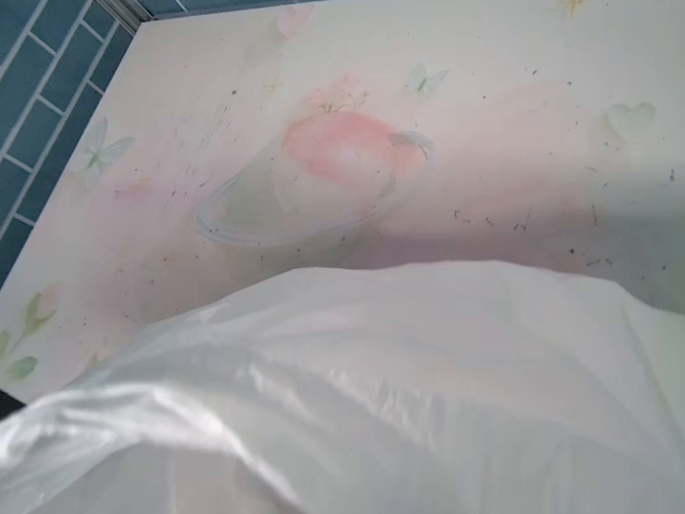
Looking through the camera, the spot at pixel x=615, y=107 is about 0.345m away.
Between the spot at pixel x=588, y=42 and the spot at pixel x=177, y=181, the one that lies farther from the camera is the spot at pixel x=177, y=181.
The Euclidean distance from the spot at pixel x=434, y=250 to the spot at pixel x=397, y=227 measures 0.045m.
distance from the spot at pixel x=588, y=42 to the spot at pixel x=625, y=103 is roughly 0.074m
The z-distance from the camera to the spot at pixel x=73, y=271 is 0.630m.
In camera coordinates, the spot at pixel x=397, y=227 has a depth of 0.407m.
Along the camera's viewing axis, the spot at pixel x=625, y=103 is 0.342m out.
